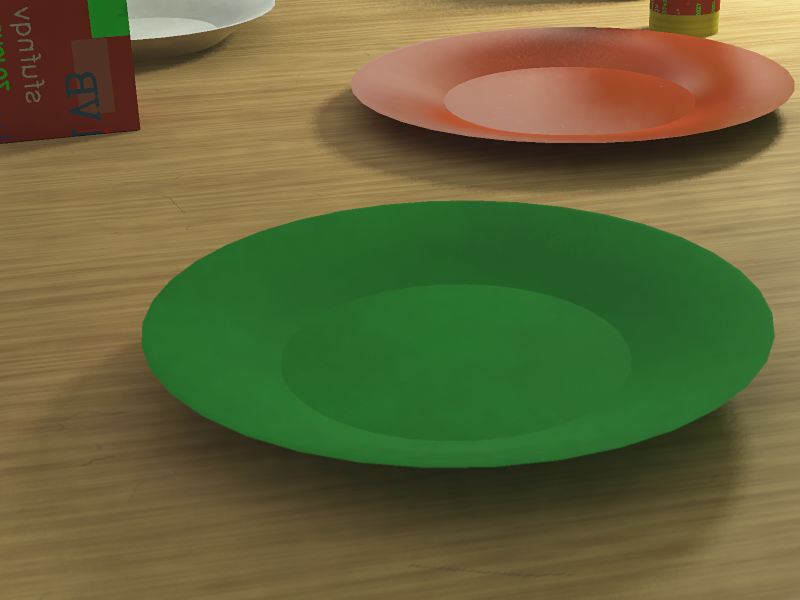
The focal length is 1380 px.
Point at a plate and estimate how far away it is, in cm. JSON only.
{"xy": [457, 334], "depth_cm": 48.5}
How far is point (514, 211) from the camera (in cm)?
55.1
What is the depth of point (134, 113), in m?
0.730
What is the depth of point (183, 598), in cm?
35.5
